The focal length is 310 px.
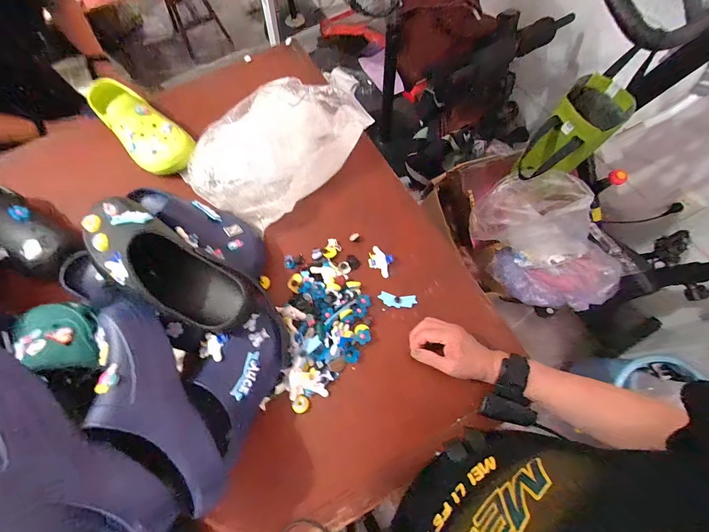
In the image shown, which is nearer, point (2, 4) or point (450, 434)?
point (450, 434)

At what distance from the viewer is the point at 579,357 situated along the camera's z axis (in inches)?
46.34

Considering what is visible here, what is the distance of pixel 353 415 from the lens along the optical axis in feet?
1.569

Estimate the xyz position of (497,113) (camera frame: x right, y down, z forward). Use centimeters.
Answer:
(48.2, -51.3, 105.9)

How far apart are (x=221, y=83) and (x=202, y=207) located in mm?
451

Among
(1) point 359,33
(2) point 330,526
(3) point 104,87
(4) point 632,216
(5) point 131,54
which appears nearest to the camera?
(2) point 330,526

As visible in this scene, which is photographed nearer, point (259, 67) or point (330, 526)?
point (330, 526)

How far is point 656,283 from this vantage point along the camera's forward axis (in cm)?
96.4

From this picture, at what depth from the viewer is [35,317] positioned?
48.2cm

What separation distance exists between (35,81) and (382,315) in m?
1.151

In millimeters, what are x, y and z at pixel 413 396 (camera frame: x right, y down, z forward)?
(88, 195, 468)

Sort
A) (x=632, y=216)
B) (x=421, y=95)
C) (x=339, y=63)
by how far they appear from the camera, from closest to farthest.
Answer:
(x=632, y=216) → (x=421, y=95) → (x=339, y=63)

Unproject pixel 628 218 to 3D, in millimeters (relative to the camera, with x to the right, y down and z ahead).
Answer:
(873, -152, 1001)

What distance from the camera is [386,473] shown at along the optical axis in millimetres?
445

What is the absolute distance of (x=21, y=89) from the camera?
835 millimetres

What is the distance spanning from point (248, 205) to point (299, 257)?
13.4cm

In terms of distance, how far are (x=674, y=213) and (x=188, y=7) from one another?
2514 mm

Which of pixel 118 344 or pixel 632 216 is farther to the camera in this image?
pixel 632 216

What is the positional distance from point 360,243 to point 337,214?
0.279 ft

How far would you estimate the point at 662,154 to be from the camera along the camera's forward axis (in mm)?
846

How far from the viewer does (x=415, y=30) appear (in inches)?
43.00

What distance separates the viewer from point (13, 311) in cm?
52.4

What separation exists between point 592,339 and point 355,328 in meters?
1.082
